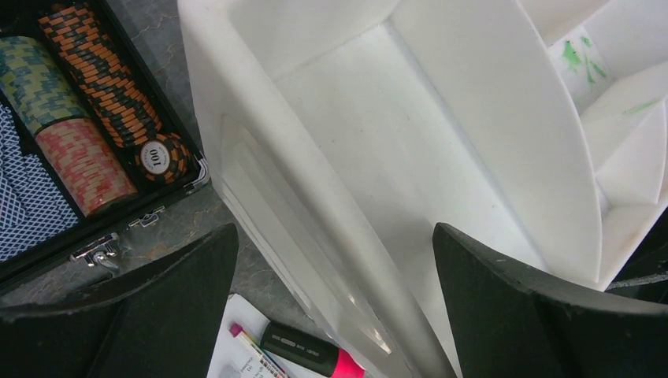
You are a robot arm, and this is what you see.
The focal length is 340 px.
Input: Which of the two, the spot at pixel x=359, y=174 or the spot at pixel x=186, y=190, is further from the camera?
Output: The spot at pixel x=186, y=190.
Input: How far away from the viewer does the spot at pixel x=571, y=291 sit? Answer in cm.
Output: Approximately 7.7cm.
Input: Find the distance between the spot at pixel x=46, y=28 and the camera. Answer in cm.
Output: Approximately 25.8cm.
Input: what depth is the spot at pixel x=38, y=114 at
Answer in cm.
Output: Approximately 24.0cm.
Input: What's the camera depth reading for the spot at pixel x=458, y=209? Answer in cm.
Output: Approximately 16.7cm.
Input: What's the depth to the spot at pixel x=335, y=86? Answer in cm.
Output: Approximately 15.9cm.
